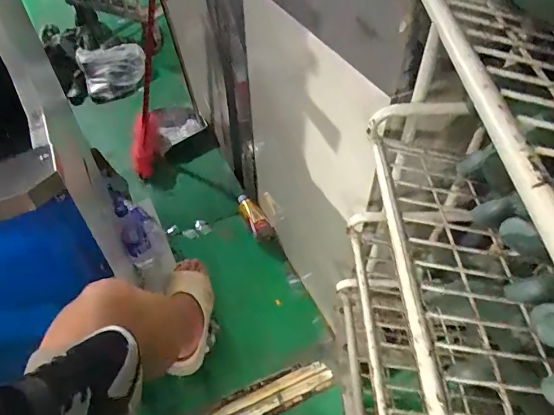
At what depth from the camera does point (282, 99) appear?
168.8cm

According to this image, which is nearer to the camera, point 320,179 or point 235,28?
point 320,179

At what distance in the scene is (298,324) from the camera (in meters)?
1.208

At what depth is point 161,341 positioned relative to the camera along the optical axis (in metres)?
0.659

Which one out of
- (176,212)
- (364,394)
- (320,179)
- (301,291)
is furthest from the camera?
(176,212)

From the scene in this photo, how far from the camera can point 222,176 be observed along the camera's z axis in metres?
1.514

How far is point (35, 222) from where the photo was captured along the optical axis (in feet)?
1.706

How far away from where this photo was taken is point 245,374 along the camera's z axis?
3.730ft

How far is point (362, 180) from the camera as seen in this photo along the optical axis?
2.994 ft

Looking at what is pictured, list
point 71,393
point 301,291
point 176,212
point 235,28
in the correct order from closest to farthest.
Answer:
point 71,393 → point 301,291 → point 235,28 → point 176,212

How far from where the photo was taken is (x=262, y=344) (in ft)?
3.879

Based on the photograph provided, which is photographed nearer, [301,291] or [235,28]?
[301,291]

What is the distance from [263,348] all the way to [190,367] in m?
0.280

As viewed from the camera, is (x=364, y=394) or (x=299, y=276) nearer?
(x=364, y=394)

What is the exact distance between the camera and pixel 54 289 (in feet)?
2.100

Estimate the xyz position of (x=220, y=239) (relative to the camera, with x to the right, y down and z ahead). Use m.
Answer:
(-0.185, 0.107, 1.378)

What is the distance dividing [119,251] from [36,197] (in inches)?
24.80

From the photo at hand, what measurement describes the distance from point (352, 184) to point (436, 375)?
0.569 meters

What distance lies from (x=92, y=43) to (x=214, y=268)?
3.271 feet

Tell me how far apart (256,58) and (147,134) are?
47.2 cm

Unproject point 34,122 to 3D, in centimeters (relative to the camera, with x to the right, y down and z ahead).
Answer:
(-32.9, -11.6, 54.7)

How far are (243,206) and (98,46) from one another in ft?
2.753

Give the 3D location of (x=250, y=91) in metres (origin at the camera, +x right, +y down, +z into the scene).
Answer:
(-0.103, -0.442, 1.600)
